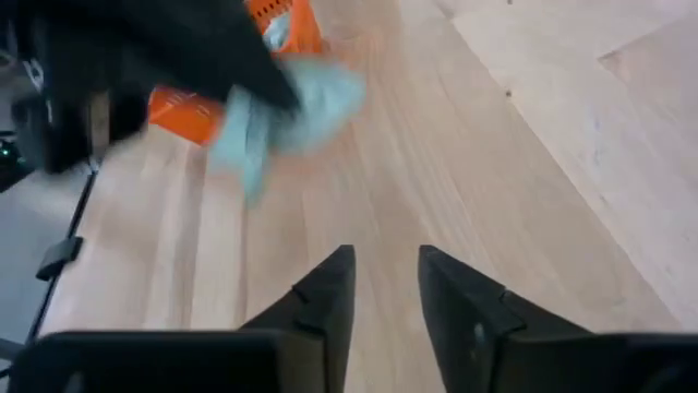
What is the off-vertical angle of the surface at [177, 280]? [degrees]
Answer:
Roughly 90°.
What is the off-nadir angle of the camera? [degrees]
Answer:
Roughly 43°.
